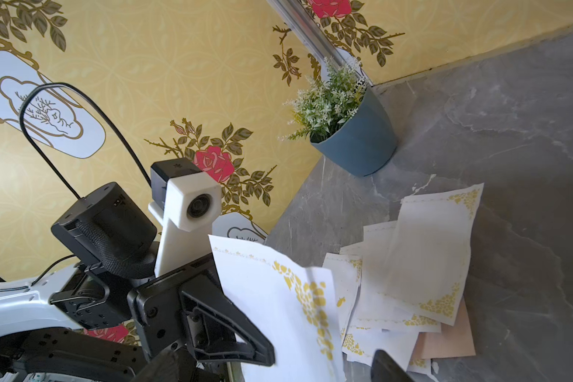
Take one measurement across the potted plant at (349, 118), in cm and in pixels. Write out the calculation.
Real size: about 19.9 cm
Endpoints: (299, 90), (396, 145)
Size in the image = sqrt((396 - 299)^2 + (145 - 90)^2) = 112 px
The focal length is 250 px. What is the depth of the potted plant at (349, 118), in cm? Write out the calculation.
Distance from the camera = focal length * real size / size in the image = 250 * 19.9 / 112 = 44.4 cm
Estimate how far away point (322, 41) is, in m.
0.66
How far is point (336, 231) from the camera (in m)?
0.48
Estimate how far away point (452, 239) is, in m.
0.29
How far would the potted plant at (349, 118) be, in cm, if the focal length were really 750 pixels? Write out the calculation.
Distance from the camera = focal length * real size / size in the image = 750 * 19.9 / 112 = 133.3 cm
